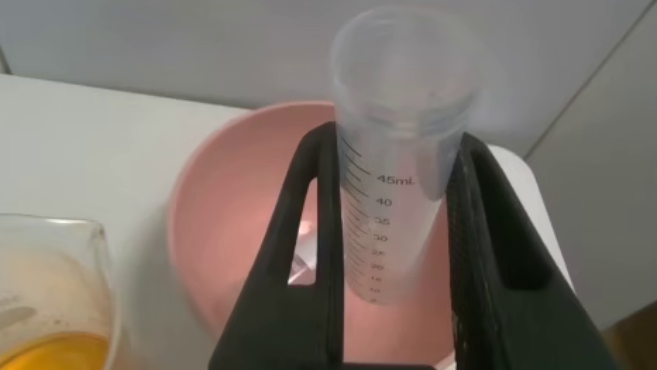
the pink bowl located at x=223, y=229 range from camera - 230 millimetres
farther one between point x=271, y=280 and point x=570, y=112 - Point x=570, y=112
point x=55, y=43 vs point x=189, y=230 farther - Point x=55, y=43
